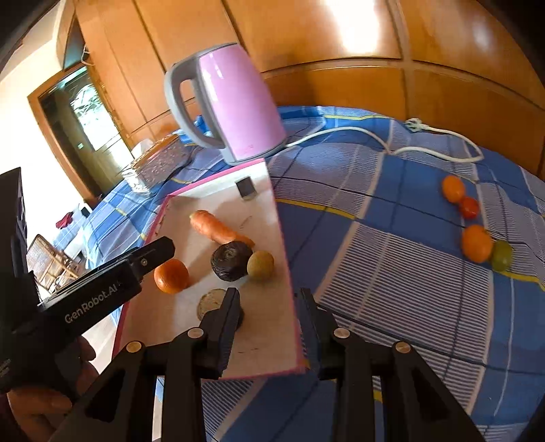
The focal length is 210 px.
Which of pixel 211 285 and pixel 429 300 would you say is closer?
pixel 429 300

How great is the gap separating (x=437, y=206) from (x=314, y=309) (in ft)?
0.73

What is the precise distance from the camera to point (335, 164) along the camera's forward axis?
293mm

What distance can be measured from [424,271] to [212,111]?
1.248 ft

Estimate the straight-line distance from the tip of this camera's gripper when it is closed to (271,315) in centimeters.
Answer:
4.9

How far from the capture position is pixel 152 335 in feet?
0.60

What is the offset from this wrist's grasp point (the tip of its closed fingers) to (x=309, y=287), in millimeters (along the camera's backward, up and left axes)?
(-50, -7, -35)

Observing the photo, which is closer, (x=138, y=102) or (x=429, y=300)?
(x=429, y=300)

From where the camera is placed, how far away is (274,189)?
0.970ft

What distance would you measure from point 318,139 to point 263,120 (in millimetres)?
112

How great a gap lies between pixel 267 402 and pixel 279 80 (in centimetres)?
59.9

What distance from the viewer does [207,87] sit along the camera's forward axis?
0.27m

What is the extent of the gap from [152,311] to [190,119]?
0.960ft

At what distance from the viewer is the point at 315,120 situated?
431 mm

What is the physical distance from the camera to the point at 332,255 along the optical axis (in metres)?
0.20

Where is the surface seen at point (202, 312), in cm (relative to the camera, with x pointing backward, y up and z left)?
(-16.0, -6.2, 5.4)

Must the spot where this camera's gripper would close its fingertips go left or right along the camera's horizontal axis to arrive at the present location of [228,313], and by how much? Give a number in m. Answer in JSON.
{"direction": "left", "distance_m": 0.020}

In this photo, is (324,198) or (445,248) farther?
(324,198)

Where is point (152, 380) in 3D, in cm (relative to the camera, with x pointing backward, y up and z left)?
(-5.7, -5.5, 4.4)

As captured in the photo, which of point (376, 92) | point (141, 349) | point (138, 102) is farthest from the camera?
point (138, 102)

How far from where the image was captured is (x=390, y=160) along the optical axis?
0.825 ft

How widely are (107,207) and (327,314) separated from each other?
800mm

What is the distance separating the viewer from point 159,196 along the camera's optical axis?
1.402ft

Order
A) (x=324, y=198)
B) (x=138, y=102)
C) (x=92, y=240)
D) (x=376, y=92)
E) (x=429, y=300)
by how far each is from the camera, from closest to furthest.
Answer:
(x=429, y=300) → (x=324, y=198) → (x=376, y=92) → (x=92, y=240) → (x=138, y=102)

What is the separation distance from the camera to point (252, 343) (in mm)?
156

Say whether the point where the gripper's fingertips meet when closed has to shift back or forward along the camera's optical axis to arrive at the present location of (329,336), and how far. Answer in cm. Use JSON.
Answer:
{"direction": "back", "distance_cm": 5.4}

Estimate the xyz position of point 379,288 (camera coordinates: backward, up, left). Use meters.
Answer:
(-0.158, -0.044, -0.096)
